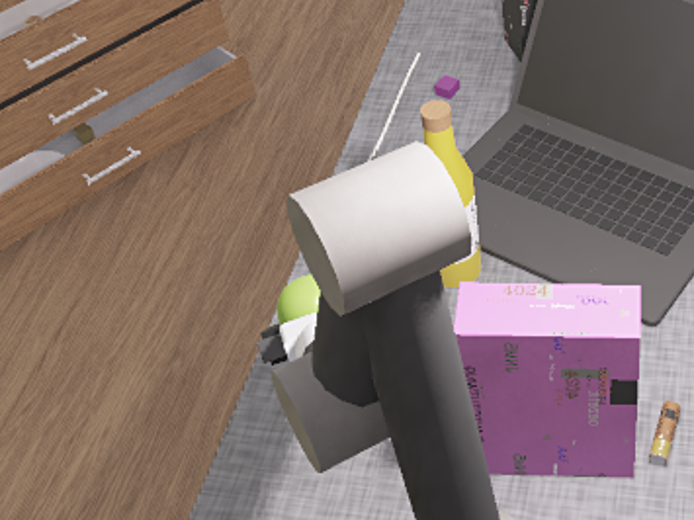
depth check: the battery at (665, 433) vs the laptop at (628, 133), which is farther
the laptop

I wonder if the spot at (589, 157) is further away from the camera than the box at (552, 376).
yes

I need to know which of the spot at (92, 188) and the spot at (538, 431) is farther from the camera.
the spot at (92, 188)

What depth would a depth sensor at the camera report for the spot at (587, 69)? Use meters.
around 1.37 metres

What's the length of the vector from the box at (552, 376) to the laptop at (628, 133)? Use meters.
around 0.49 metres

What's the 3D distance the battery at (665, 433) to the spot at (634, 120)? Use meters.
around 0.44 metres

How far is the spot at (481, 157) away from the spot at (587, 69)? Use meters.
around 0.17 metres

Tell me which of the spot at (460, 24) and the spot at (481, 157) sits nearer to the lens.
the spot at (481, 157)

